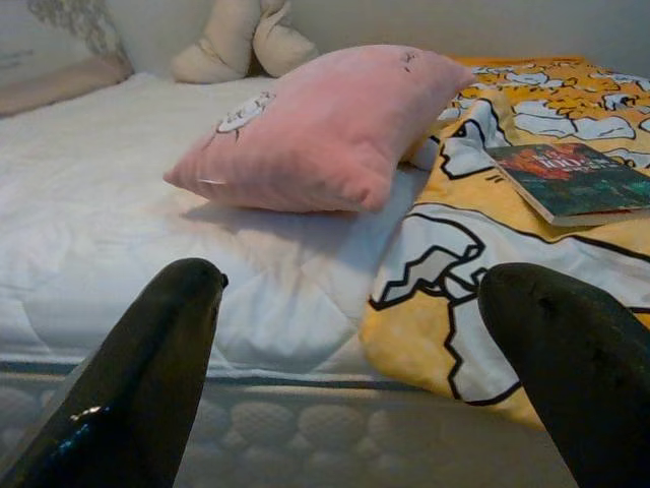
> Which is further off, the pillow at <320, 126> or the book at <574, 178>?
The book
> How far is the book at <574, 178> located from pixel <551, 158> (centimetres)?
7.0 centimetres
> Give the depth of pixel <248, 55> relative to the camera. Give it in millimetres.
1309 millimetres
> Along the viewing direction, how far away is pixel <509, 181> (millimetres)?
466 millimetres
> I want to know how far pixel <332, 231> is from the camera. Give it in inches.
17.8 inches
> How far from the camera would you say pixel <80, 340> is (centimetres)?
40.3 centimetres
